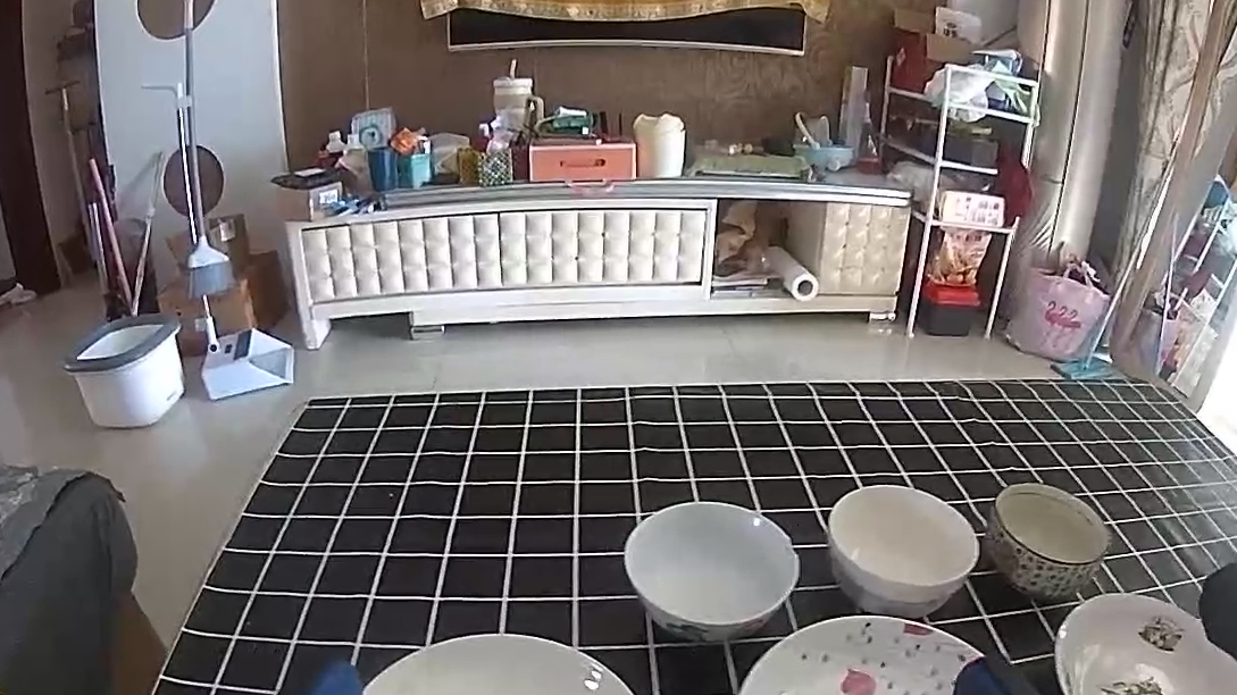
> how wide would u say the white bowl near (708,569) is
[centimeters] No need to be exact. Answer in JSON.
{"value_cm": 11}
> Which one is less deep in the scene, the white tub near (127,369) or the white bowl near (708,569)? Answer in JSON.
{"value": "white bowl"}
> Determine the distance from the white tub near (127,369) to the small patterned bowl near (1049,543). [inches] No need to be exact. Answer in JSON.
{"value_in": 70}
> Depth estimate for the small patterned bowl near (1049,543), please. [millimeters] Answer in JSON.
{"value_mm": 486}
